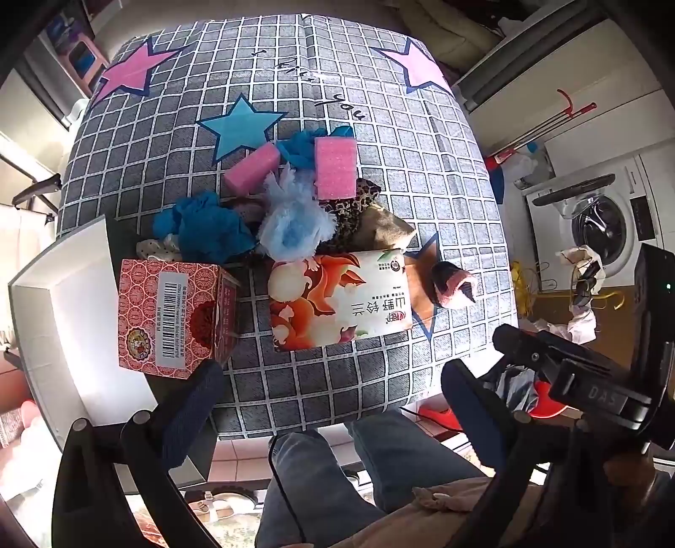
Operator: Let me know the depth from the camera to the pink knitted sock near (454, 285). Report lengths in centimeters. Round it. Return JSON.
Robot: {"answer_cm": 30}
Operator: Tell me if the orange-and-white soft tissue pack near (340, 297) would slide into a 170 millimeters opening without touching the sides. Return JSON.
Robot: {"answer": true}
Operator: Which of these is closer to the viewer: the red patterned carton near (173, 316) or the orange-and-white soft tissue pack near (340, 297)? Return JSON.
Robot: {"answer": "red patterned carton"}
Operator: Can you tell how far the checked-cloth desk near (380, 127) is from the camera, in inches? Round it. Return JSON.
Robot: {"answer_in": 14}
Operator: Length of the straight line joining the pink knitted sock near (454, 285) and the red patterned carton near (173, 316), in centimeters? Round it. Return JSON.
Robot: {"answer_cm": 30}
